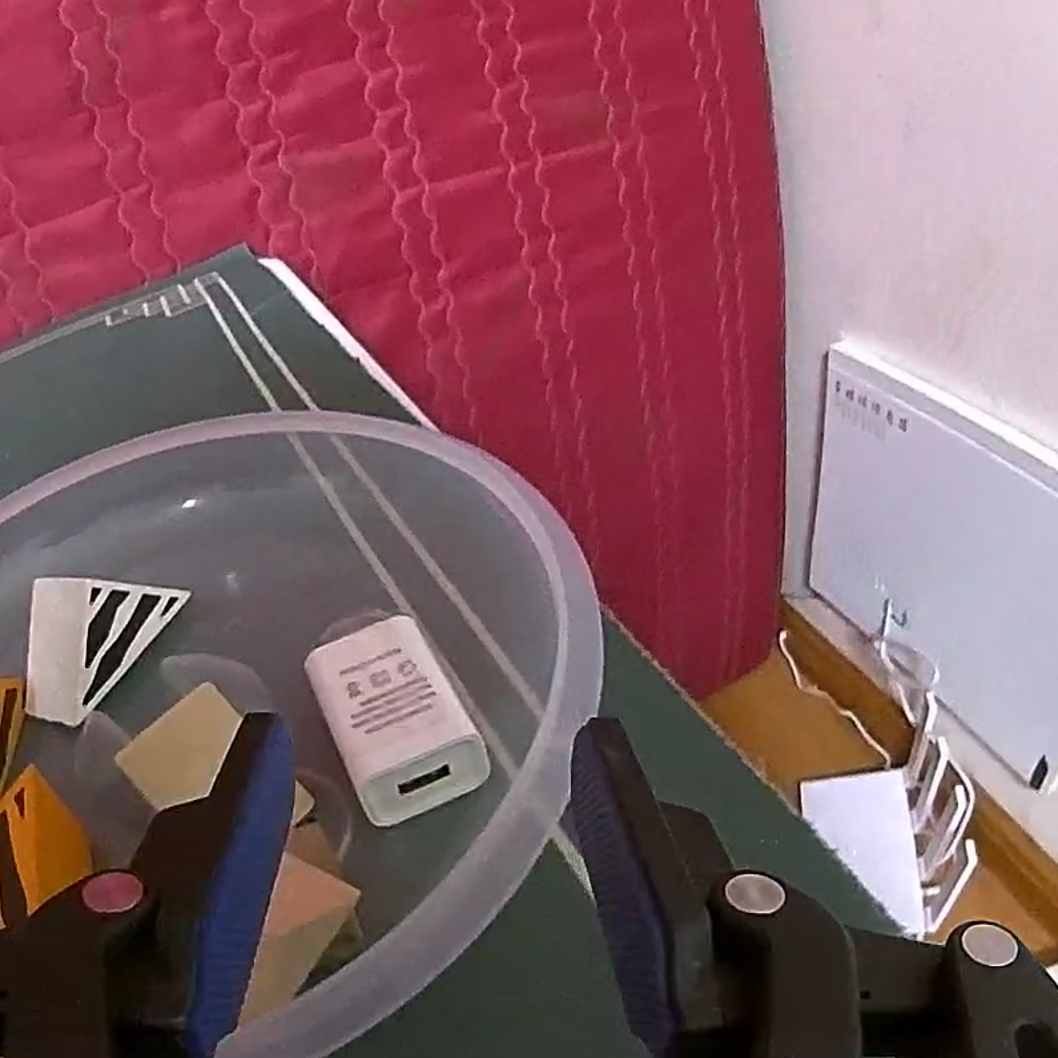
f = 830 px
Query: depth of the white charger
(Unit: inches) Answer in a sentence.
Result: Looking through the camera, the white charger is about 6.8 inches away.
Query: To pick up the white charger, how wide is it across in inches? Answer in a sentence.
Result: The width of the white charger is 1.1 inches.
